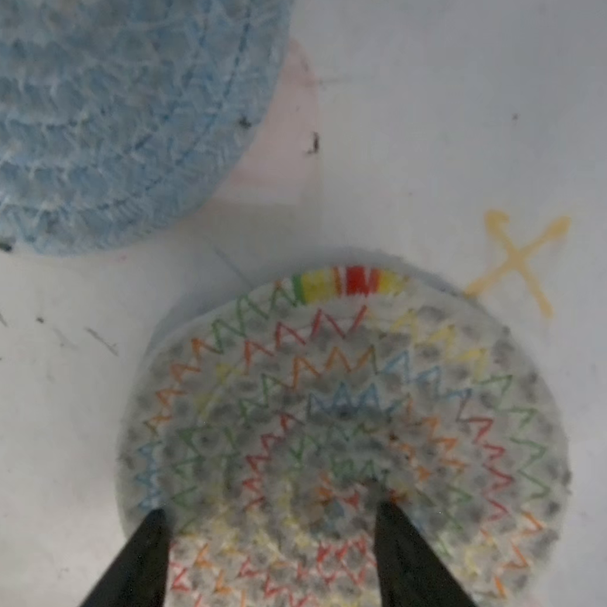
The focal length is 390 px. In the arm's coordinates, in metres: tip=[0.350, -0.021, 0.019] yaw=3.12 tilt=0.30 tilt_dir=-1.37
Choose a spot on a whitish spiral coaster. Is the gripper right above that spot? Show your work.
Whitish spiral coaster: pixel (349, 389)
Going straight down, the gripper lands at: (265, 522)
Error right in the picture: about 0.018 m
Error up in the picture: about 0.032 m
Picture right, in the arm's axes = (cos(yaw), sin(yaw)) = (cos(3.12), sin(3.12)) = (-1.000, 0.022)
Picture up, in the arm's axes = (-sin(yaw), cos(yaw)) = (-0.022, -1.000)
Move = error right * picture right + error up * picture up = 0.018 * (-1.000, 0.022) + 0.032 * (-0.022, -1.000) = (-0.019, -0.032) m
Target = tip + move = (0.350, -0.021) + (-0.019, -0.032) = (0.331, -0.053) m
Distance to move = sqrt((-0.019)^2 + (-0.032)^2) = 0.037 m
Lined up (within 0.02 m)? 0.037 >= 0.02, so no
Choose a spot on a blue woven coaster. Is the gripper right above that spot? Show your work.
Blue woven coaster: pixel (45, 79)
Going straight down, the gripper lands at: (265, 522)
Error right in the picture: about -0.045 m
Error up in the picture: about 0.092 m
Picture right, in the arm's axes = (cos(yaw), sin(yaw)) = (cos(3.12), sin(3.12)) = (-1.000, 0.022)
Picture up, in the arm's axes = (-sin(yaw), cos(yaw)) = (-0.022, -1.000)
Move = error right * picture right + error up * picture up = -0.045 * (-1.000, 0.022) + 0.092 * (-0.022, -1.000) = (0.043, -0.093) m
Target = tip + move = (0.350, -0.021) + (0.043, -0.093) = (0.393, -0.114) m
Distance to move = sqrt(0.043^2 + (-0.093)^2) = 0.102 m
Lined up (within 0.02 m)? 0.102 >= 0.02, so no
